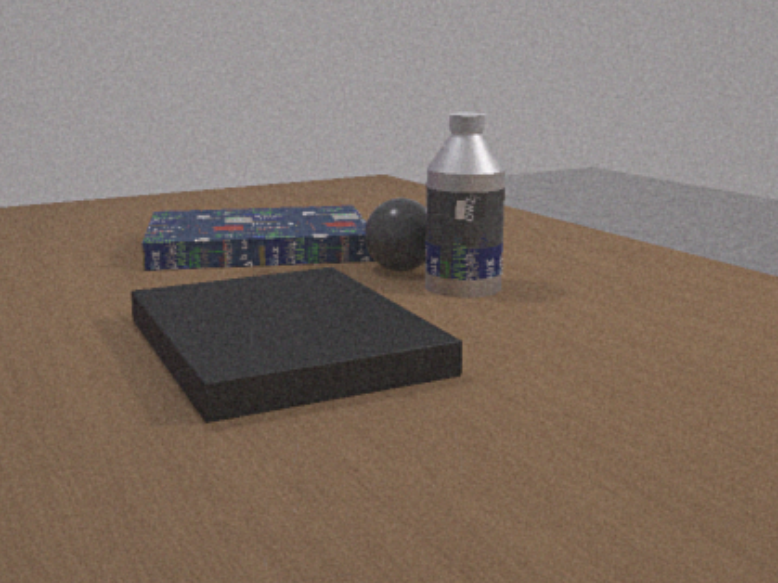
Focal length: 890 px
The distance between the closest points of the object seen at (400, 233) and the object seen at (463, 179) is 0.4 inches.
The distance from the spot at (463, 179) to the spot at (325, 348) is 8.9 inches.
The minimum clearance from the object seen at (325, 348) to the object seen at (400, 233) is 2.6 inches.
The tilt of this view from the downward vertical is 74 degrees.
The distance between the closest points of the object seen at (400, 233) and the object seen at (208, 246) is 0.2 inches.
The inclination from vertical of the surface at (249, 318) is 90 degrees.
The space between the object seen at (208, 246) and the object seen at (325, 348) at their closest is 4.1 inches.
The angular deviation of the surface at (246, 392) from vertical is 0 degrees.
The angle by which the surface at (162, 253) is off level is 90 degrees.
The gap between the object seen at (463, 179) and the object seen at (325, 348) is 3.0 inches.
